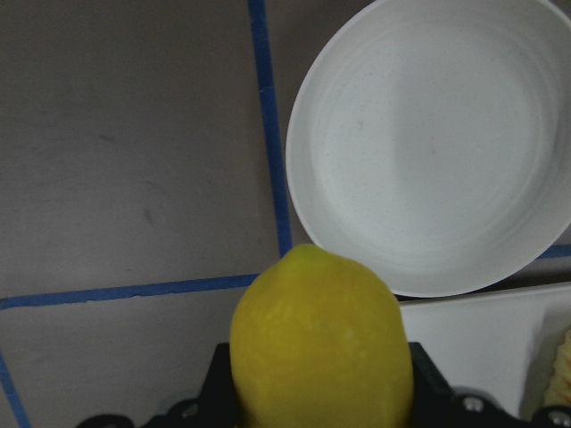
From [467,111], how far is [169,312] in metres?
0.257

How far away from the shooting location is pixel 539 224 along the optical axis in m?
0.286

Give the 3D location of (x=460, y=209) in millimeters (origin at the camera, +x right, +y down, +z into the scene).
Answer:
(123, -3, 295)

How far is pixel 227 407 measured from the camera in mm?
123

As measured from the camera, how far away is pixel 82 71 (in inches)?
10.18

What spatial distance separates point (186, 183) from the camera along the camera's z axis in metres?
0.285

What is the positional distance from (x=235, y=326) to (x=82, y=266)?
0.695 ft

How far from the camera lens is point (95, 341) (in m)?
0.325

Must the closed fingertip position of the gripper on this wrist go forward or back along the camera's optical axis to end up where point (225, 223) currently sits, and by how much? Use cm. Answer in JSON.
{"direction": "forward", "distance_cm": 13.6}

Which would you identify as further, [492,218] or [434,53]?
[492,218]

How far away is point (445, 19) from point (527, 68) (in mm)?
63

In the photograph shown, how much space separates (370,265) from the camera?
0.295 m

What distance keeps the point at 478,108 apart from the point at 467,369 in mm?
212

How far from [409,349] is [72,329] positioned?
10.99 inches

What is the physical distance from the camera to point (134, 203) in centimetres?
28.9

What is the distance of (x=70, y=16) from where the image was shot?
248 mm

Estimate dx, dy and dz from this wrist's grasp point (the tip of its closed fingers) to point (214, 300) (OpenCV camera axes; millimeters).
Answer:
(-67, 8, 156)

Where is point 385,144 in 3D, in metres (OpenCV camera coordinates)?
(0.066, -0.047, 0.277)

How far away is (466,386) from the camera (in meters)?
0.348

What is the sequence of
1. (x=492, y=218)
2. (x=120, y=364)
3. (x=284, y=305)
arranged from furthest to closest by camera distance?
(x=120, y=364) → (x=492, y=218) → (x=284, y=305)

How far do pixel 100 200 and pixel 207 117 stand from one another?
9.5 centimetres

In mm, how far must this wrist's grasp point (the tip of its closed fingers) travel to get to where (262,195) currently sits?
151

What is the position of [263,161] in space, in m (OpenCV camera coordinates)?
(-0.016, -0.036, 0.282)

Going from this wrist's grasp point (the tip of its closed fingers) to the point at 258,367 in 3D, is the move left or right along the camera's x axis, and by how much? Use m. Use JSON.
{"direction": "left", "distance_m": 0.020}

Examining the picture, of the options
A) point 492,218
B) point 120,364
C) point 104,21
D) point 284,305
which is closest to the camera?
point 284,305

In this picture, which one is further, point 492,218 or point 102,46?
point 492,218

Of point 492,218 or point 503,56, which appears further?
point 492,218
